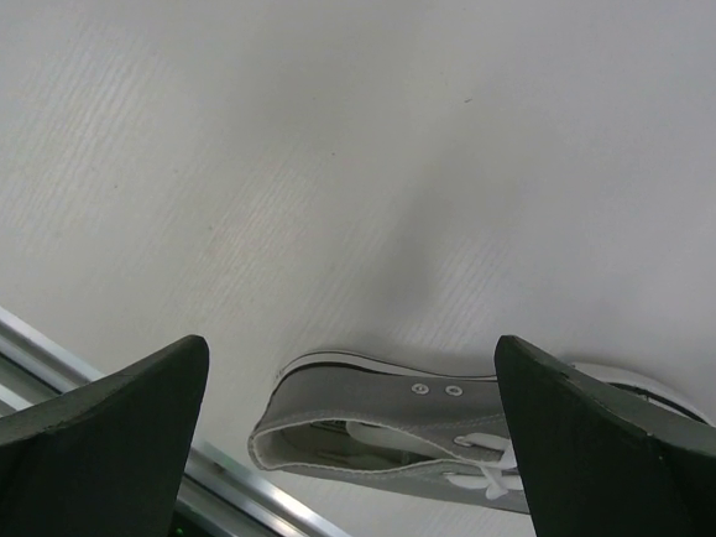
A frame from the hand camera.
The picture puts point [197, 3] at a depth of 27.5 centimeters.
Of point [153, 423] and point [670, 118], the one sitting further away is point [670, 118].
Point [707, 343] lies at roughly 28.2 centimeters from the camera.
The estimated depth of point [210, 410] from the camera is 29.5 centimeters.
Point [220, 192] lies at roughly 28.3 centimeters from the camera.
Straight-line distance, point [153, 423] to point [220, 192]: 19.4 centimeters.
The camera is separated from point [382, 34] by 27.3 centimeters.
